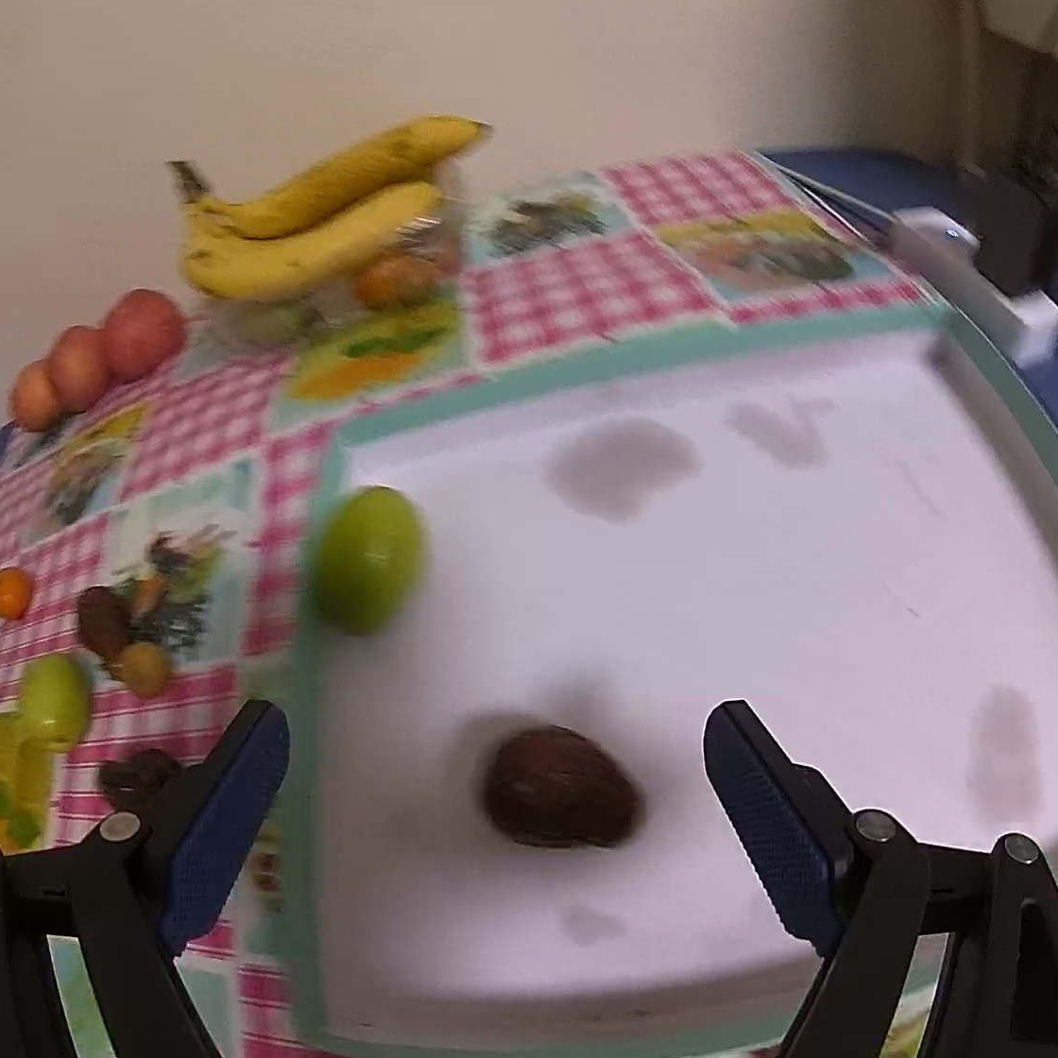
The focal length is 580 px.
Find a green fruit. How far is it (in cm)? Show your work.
Location: (371, 551)
Edges: (335, 627), (401, 494)
Size in the image = sqrt((401 - 335)^2 + (627 - 494)^2) = 148 px
Physical size ≈ 5.1 cm
Distance = focal length * physical size / size in the image = 580 * 5.1 / 148 = 20.0 cm
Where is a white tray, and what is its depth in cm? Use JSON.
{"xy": [833, 534], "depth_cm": 17.8}
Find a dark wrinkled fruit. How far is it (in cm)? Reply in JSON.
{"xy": [554, 790], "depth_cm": 13.6}
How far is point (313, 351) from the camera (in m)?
0.335
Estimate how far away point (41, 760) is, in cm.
22.2
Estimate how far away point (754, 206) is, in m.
0.318
